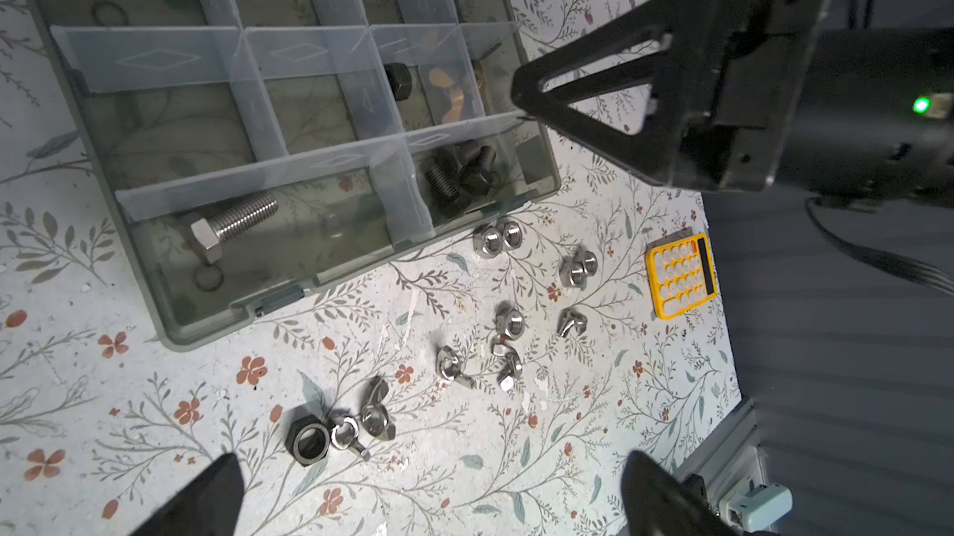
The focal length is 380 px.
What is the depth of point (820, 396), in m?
0.55
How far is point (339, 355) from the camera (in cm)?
26.0
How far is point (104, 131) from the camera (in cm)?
20.1
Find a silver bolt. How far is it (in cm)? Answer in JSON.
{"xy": [209, 231], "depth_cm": 20.2}
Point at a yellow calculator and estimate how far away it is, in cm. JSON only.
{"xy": [678, 261], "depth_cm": 50.0}
